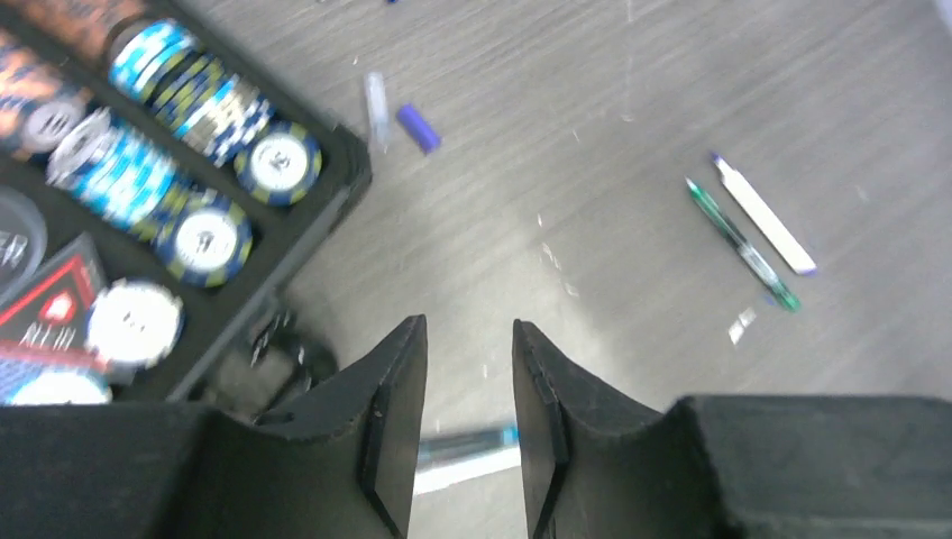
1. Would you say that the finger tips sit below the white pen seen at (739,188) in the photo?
yes
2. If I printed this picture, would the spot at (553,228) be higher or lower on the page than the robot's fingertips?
higher
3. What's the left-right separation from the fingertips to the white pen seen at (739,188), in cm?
right 18.6 cm
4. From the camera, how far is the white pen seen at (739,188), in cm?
~33.5 cm
